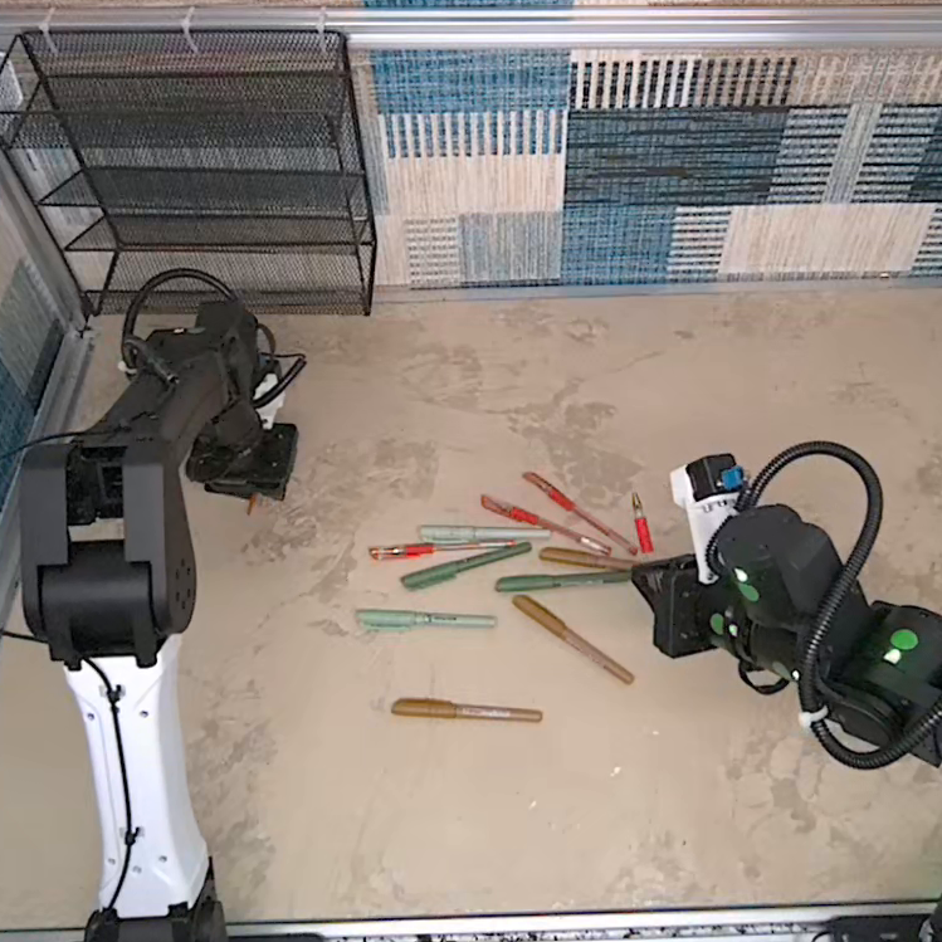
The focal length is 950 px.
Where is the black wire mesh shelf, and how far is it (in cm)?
(174, 170), 111.1 cm
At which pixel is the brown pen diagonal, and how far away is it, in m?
(562, 630), 0.928 m
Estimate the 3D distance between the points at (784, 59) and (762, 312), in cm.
31.5
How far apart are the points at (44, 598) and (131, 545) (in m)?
0.061
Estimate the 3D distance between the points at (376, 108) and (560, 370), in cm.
37.1
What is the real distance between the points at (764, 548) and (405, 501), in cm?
51.0
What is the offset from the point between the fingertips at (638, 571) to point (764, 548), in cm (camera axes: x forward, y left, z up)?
-20.8, -4.9, 5.5
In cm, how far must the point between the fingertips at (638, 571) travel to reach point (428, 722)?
25.2
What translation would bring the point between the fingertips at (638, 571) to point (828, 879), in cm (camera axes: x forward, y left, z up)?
-1.1, -15.7, -25.5
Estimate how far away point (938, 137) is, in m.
1.105
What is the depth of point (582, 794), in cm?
84.2
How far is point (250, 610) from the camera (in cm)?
96.5
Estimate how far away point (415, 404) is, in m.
1.122
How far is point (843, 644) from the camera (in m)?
0.609
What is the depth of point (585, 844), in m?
0.819
